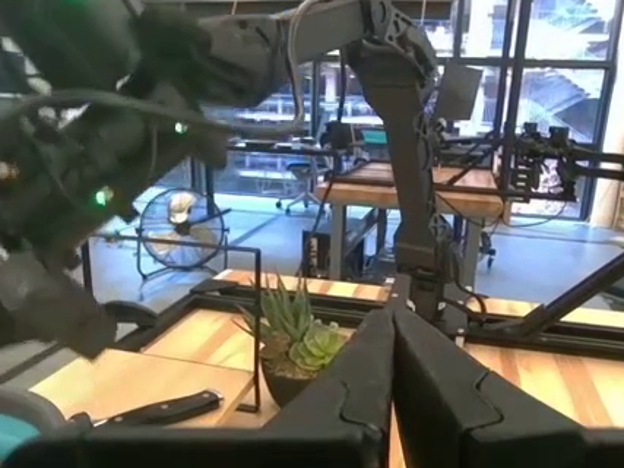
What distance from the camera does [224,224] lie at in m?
3.418

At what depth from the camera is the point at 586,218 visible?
14.333 feet

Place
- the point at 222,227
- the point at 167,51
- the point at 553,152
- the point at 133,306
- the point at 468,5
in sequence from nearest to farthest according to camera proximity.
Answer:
the point at 167,51
the point at 133,306
the point at 553,152
the point at 222,227
the point at 468,5

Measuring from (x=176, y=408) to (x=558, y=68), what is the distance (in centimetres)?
440.7

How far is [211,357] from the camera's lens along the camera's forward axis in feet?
2.052

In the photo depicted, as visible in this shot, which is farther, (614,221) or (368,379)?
(614,221)

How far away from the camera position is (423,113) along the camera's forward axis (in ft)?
1.742

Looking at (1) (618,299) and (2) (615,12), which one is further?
(2) (615,12)

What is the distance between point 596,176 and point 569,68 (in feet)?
8.756

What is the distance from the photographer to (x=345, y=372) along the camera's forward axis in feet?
0.235

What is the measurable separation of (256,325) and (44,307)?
304 millimetres

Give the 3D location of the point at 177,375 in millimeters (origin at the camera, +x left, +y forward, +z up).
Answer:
(138, 498, -146)

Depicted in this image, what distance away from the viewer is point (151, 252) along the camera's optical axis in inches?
128.29

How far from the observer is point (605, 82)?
3703mm

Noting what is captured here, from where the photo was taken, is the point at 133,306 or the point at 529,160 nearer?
the point at 133,306

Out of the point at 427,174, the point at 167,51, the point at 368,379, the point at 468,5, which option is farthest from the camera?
the point at 468,5

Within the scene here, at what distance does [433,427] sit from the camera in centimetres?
6.8

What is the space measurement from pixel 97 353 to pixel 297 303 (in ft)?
0.996

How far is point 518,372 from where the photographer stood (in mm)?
581

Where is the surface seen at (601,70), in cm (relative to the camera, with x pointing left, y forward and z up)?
(-239.5, 373.4, 135.2)

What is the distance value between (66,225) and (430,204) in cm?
44.8

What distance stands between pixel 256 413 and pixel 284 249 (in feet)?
9.958

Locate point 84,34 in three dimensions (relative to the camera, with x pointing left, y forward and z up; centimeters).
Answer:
(11.0, 24.2, 9.7)
